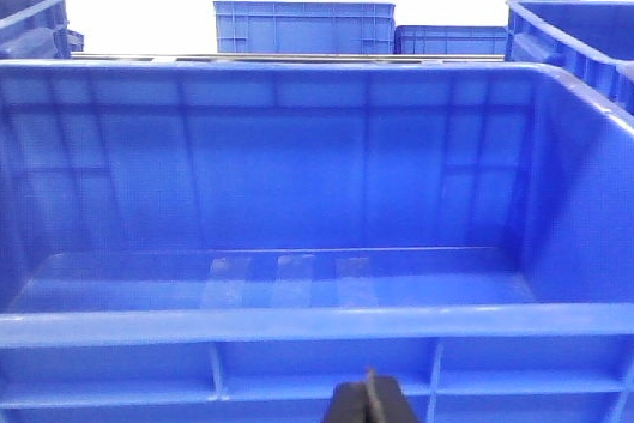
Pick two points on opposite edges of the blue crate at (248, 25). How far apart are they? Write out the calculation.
Actual size ≈ 42.1 cm
Edge pixels: (217, 26), (393, 29)
Apparent size = √((393 - 217)² + (29 - 26)²) = 176 px
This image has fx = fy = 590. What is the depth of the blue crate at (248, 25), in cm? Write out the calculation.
Depth = focal length × actual size / apparent size = 590 × 42.1 / 176 = 141.1 cm
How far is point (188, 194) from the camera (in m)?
0.483
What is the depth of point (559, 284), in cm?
42.1
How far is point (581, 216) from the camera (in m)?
0.384
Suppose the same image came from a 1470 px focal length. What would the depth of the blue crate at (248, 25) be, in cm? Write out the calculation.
Depth = focal length × actual size / apparent size = 1470 × 42.1 / 176 = 351.6 cm
